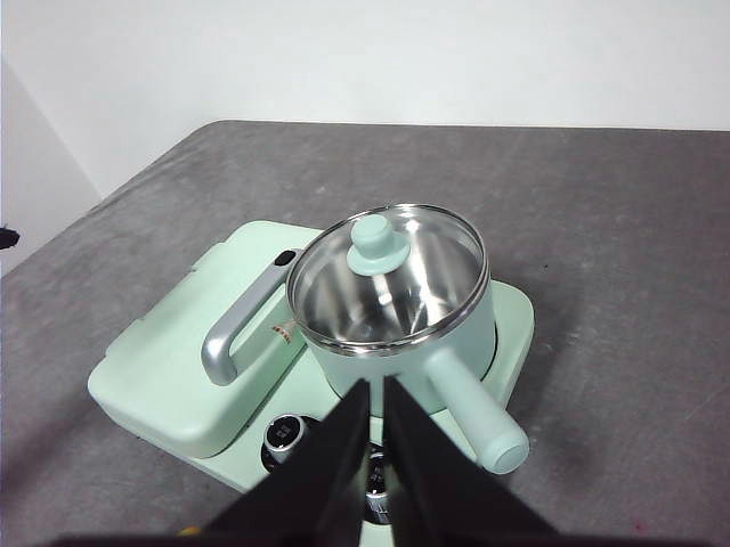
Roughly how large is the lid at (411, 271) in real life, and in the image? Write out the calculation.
Real size ≈ 14.9 cm
Endpoints: (292, 311), (482, 248)
Apparent size = √((482 - 292)² + (311 - 248)²) = 200 px
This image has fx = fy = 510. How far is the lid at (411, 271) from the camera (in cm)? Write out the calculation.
Distance = focal length × real size / apparent size = 510 × 14.9 / 200 = 38.0 cm
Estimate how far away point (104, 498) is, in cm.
47.0
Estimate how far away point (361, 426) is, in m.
0.098
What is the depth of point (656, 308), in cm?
47.7
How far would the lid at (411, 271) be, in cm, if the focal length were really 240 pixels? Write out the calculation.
Distance = focal length × real size / apparent size = 240 × 14.9 / 200 = 17.9 cm
